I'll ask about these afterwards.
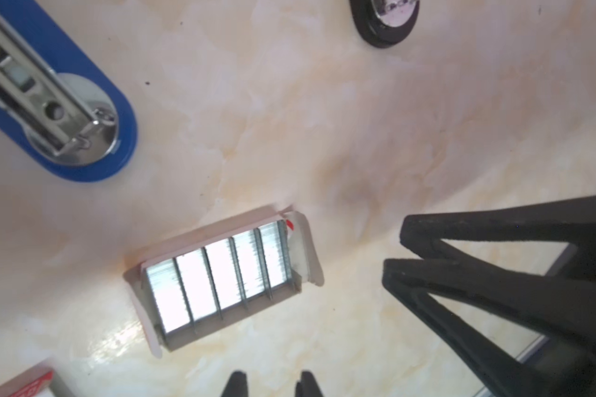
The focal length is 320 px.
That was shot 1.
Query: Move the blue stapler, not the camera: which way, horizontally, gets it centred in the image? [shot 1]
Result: Right.
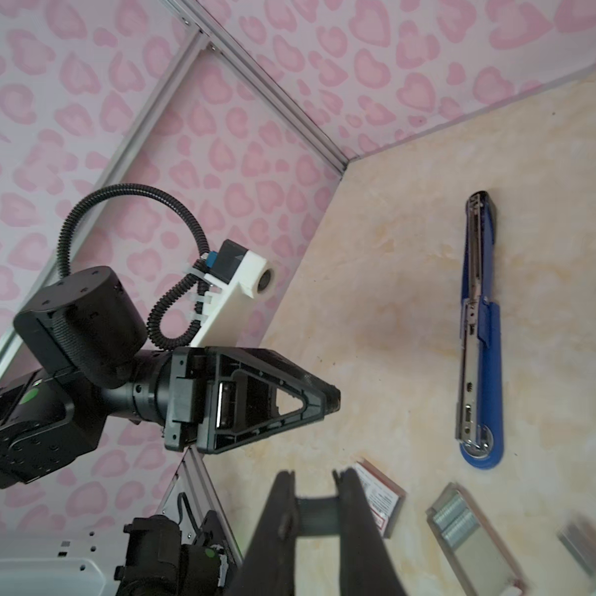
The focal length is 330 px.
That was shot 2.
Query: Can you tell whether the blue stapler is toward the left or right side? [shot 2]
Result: Right.
